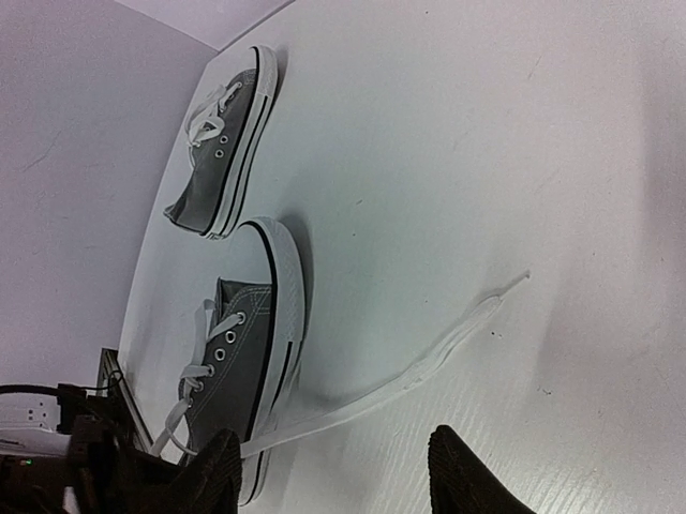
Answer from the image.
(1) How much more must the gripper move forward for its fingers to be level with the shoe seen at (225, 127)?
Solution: 0.340 m
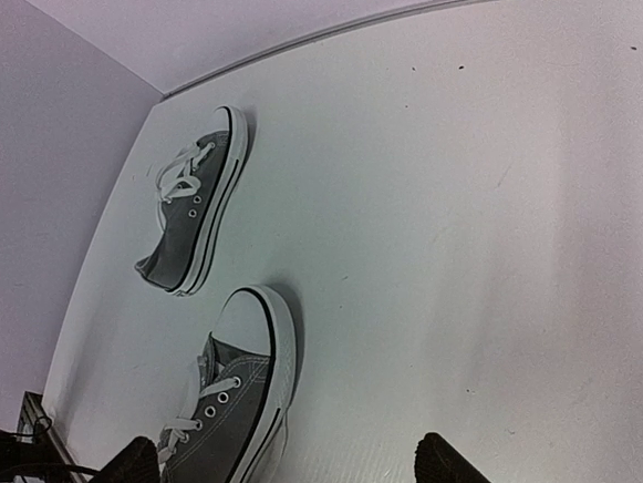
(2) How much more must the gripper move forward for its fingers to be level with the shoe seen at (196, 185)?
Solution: 0.343 m
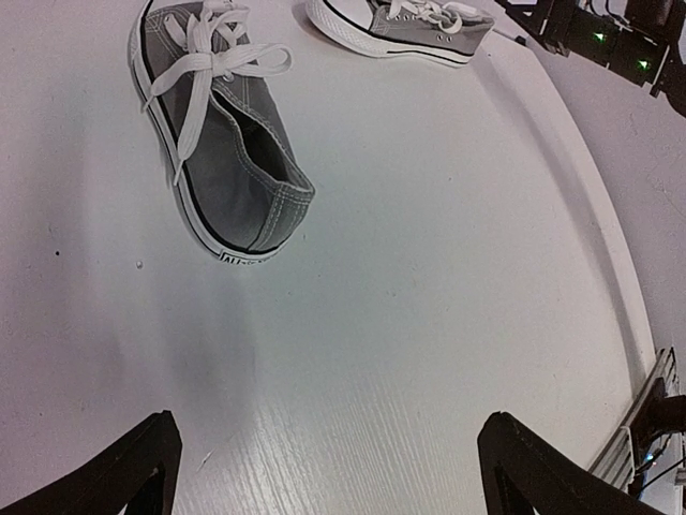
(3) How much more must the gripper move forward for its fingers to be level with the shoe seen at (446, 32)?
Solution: 0.373 m
